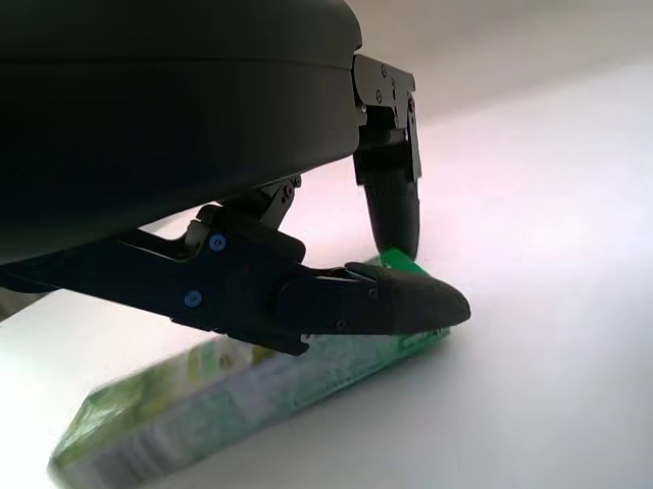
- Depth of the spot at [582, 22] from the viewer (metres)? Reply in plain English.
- The spot at [582, 22] appears at a camera distance of 0.432 m.
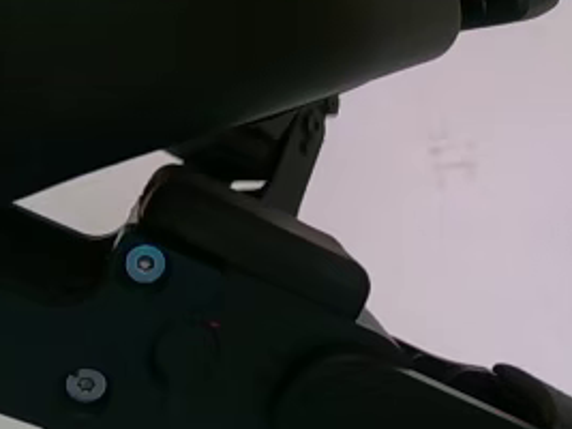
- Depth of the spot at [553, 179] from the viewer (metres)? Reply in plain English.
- The spot at [553, 179] appears at a camera distance of 0.348 m.
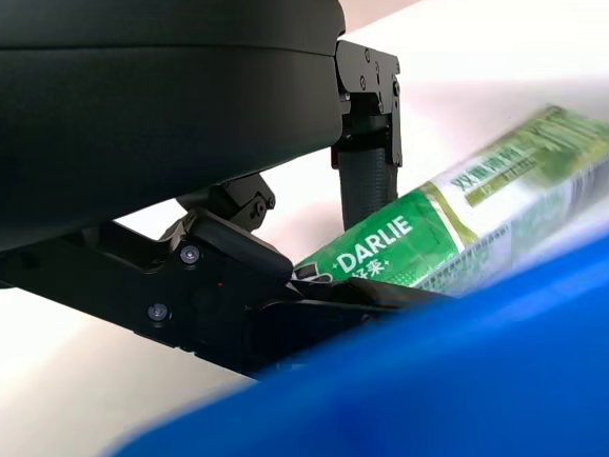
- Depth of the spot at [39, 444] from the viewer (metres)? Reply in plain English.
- The spot at [39, 444] appears at a camera distance of 0.163 m.
